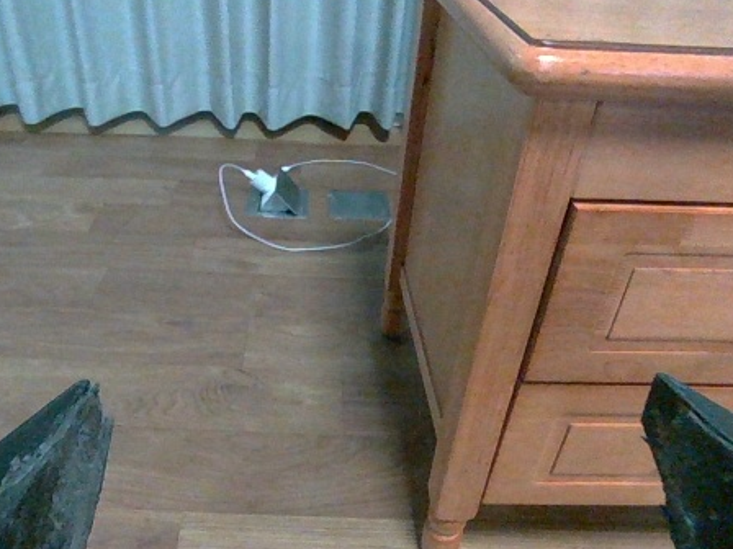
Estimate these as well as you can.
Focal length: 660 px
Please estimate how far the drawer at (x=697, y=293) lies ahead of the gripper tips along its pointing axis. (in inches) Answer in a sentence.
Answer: Along where the gripper points, the separation between its tips and the drawer at (x=697, y=293) is 11.7 inches.
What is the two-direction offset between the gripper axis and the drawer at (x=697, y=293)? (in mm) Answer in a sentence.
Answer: Aligning the claw with the drawer at (x=697, y=293) in the end effector's frame takes 258 millimetres to the right and 163 millimetres down.
